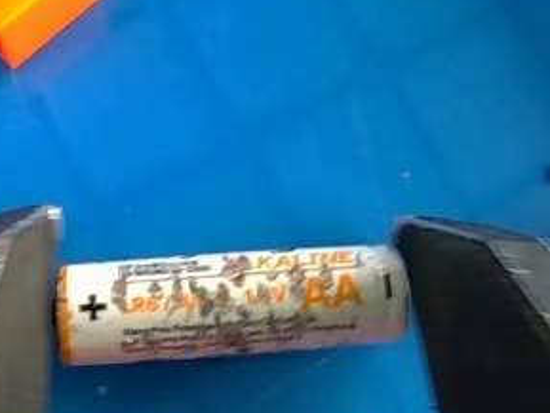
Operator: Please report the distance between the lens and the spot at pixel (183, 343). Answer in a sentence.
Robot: The scene depth at the spot at pixel (183, 343) is 10.2 cm.
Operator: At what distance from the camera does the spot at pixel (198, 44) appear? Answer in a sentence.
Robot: The spot at pixel (198, 44) sits 12.5 cm from the camera.
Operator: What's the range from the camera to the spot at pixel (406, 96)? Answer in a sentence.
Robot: Along the camera's viewing axis, the spot at pixel (406, 96) is 12.9 cm out.
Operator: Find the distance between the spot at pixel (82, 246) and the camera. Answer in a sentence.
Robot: Measured from the camera, the spot at pixel (82, 246) is 11.6 cm away.
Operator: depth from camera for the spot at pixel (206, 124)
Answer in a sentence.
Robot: The spot at pixel (206, 124) is at a depth of 12.3 cm.
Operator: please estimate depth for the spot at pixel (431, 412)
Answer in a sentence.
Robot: The range from the camera to the spot at pixel (431, 412) is 12.0 cm.
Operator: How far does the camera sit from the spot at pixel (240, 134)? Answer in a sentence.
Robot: Looking through the camera, the spot at pixel (240, 134) is about 12.3 cm away.
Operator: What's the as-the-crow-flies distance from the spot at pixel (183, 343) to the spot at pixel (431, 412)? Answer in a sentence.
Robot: As the crow flies, the spot at pixel (183, 343) to the spot at pixel (431, 412) is 4.3 cm.
